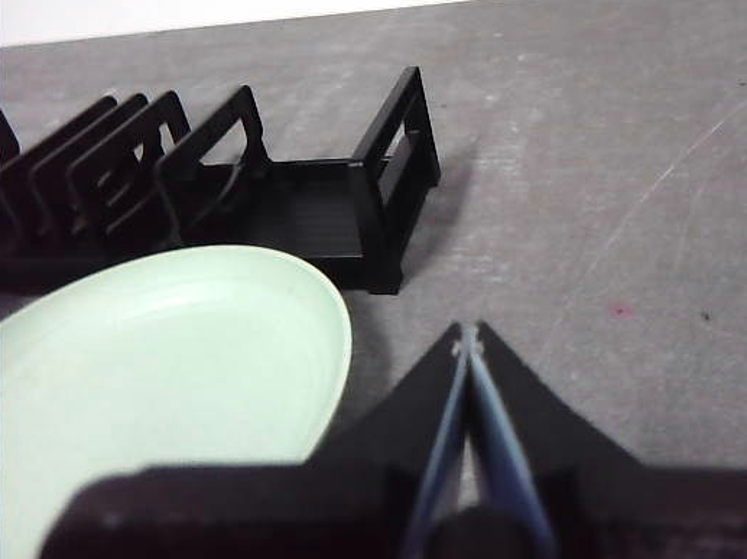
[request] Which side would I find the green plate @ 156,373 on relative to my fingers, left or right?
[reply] Left.
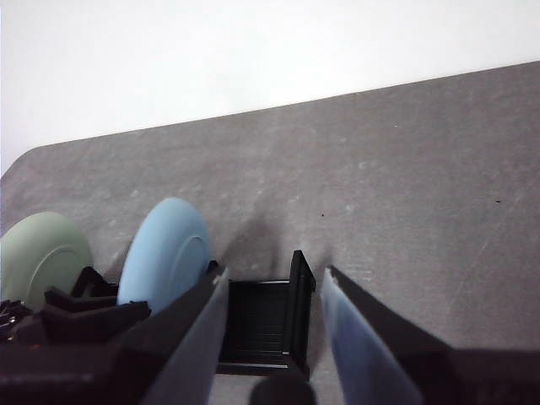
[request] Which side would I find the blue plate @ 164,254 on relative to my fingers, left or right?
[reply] Left.
